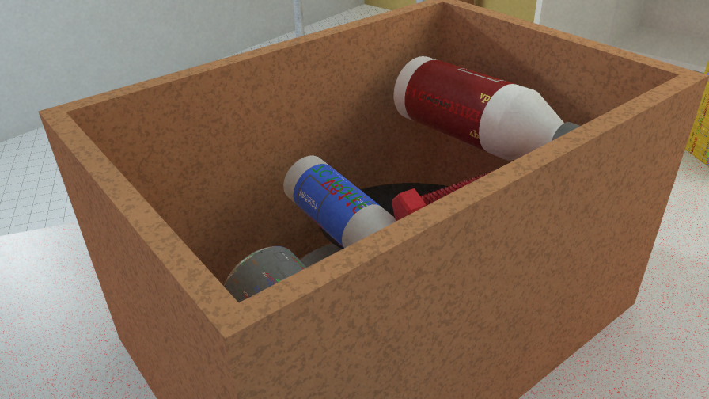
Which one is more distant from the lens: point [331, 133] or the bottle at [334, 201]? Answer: Point [331, 133].
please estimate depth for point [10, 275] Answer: 60.3 centimeters.
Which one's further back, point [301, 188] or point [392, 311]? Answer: Point [301, 188].
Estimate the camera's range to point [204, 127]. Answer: 47.5 centimeters.
